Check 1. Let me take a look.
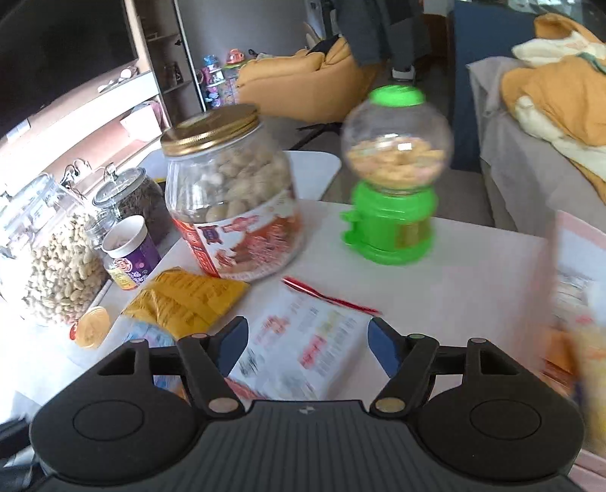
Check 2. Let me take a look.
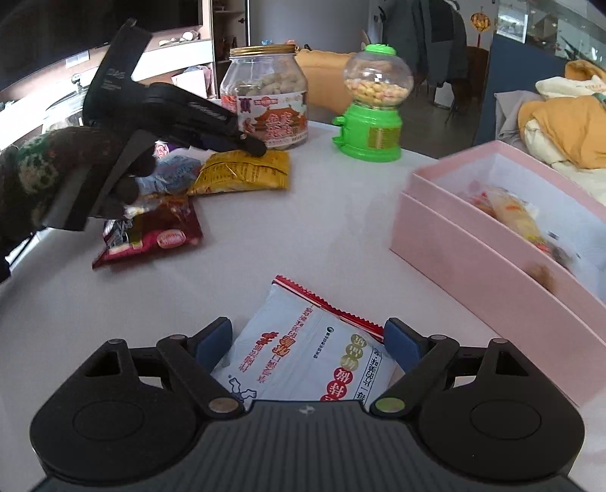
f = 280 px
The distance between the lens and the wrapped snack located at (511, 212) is 7 in.
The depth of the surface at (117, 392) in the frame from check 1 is 2 in.
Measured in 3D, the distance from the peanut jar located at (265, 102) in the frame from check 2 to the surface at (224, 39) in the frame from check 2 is 92 in.
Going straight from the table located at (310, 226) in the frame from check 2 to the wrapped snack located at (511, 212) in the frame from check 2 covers 6 in.
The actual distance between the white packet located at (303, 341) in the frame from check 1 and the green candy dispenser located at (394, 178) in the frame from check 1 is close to 5 in.
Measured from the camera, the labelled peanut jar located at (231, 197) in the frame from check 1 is 8 in away.
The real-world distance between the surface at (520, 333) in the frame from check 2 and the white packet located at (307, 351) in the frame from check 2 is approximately 5 in.
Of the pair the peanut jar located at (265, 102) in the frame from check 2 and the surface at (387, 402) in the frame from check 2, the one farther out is the peanut jar located at (265, 102) in the frame from check 2.
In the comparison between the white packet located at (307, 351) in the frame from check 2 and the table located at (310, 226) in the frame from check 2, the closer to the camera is the white packet.
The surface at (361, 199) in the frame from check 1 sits 9 in from the camera.
